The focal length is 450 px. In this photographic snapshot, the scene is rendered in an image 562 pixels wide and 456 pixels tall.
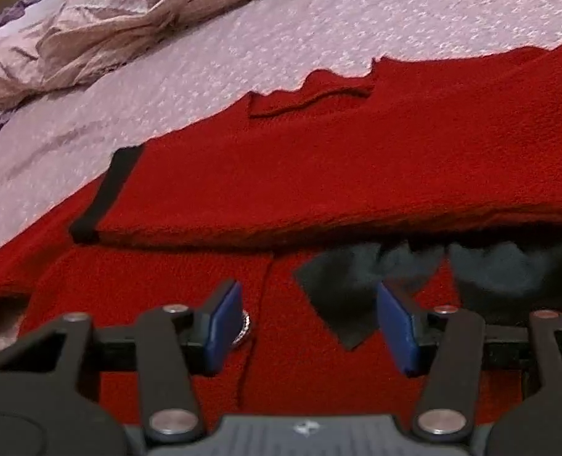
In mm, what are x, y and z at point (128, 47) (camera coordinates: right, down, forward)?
(-280, -320, 751)

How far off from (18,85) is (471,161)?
100.4cm

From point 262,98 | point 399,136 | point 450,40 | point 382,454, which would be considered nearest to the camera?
point 382,454

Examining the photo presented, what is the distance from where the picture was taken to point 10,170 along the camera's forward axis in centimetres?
64.9

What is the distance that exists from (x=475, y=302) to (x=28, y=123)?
2.921 feet

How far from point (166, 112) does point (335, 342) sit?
389 mm

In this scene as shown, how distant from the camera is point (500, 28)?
34.9 cm

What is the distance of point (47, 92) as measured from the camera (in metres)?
0.904

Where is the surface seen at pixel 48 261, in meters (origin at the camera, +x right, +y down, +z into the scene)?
(-0.208, 0.035, 0.374)

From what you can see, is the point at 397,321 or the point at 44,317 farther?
the point at 44,317

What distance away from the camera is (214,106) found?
0.479 m

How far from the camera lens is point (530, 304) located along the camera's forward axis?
0.175 m

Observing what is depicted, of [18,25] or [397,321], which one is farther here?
[18,25]

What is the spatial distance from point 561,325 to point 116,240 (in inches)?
12.98

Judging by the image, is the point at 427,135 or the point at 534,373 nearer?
the point at 534,373

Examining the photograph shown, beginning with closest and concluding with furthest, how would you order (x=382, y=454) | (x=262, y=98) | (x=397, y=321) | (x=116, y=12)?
1. (x=382, y=454)
2. (x=397, y=321)
3. (x=262, y=98)
4. (x=116, y=12)

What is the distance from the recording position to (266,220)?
27.7 cm

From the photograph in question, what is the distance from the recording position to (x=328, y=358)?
224 mm

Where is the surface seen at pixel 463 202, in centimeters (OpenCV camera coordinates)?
(9.0, -1.2, 21.4)

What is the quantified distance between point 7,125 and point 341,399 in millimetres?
995

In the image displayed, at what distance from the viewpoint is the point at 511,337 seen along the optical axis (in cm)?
8.4

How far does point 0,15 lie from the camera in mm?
1310

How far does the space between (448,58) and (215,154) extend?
0.694ft
